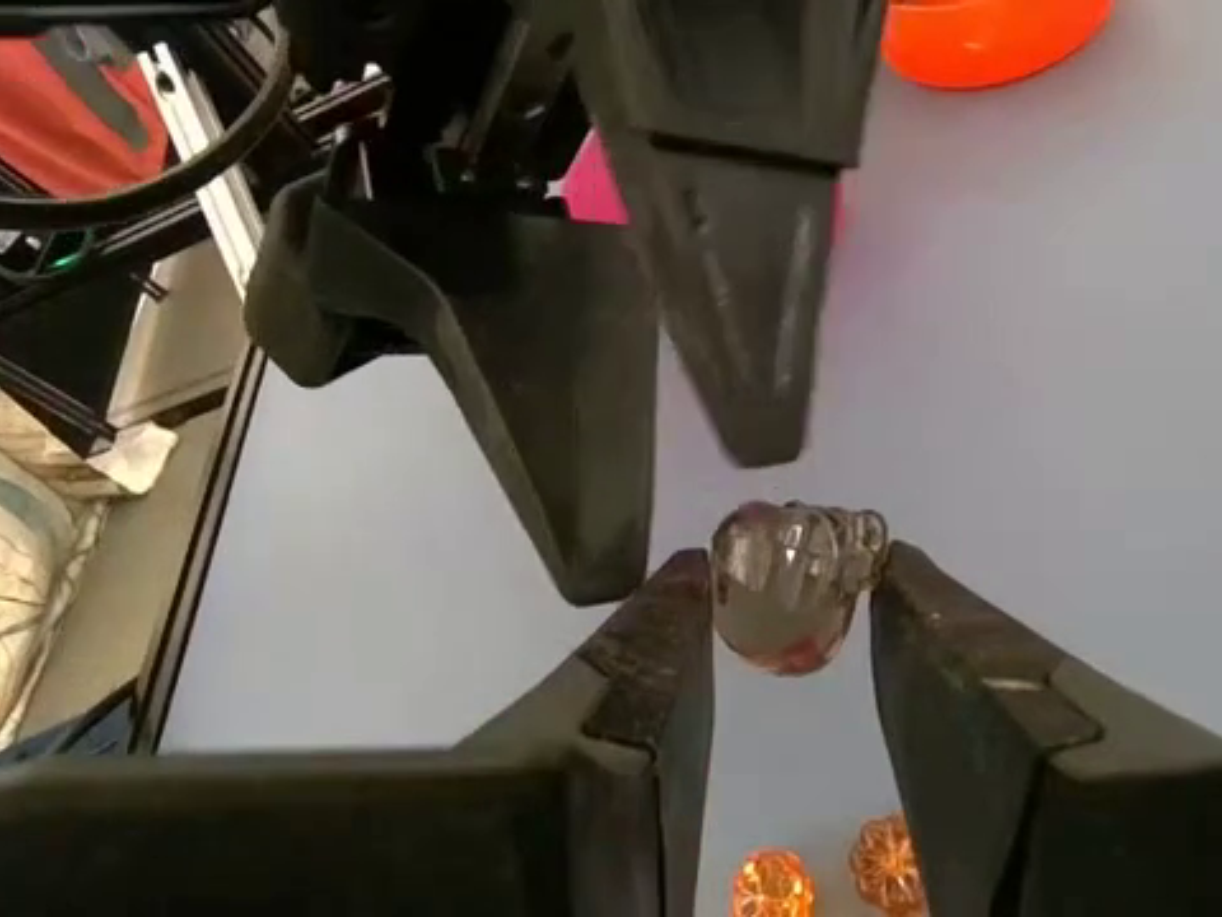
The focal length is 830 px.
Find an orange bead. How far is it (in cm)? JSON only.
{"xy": [772, 877], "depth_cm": 20.6}
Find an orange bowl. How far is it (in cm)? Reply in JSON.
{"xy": [958, 42], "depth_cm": 32.8}
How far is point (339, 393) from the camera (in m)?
0.404
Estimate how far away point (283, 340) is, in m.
0.167
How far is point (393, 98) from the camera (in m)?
0.137
